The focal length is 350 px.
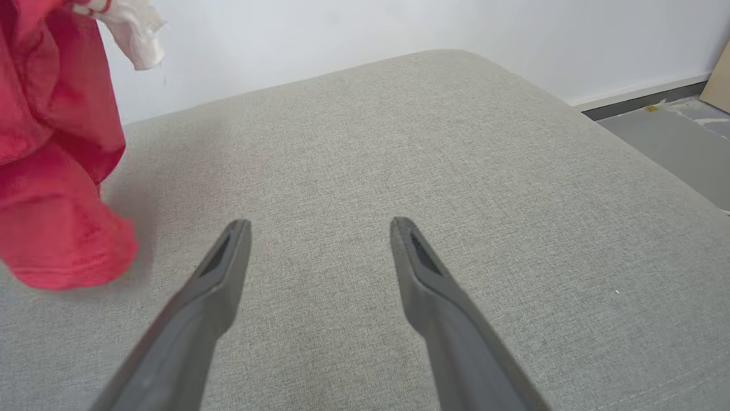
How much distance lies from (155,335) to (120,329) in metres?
0.213

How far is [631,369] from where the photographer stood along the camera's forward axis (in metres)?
0.199

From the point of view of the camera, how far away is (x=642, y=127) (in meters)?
0.877

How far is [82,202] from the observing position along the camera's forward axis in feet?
0.655

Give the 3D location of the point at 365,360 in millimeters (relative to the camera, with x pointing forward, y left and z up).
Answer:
(207, 0, -94)

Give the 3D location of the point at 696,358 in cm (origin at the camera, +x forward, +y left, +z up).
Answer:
(20.2, -19.0, -8.8)

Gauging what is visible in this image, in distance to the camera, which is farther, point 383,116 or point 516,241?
point 383,116

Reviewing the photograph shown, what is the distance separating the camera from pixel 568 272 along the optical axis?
0.238m

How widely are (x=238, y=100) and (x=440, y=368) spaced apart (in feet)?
1.586

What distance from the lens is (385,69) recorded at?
1.657 feet

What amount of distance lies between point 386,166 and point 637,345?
8.43 inches

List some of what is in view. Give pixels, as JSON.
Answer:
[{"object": "garment", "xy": [6, 116]}]

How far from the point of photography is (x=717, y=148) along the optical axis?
78.2 cm

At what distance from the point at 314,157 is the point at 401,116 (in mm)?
111

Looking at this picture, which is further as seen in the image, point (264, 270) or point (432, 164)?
point (432, 164)

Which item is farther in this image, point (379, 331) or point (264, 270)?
point (264, 270)

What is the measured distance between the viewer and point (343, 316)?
0.225 meters

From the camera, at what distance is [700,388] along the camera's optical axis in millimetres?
193
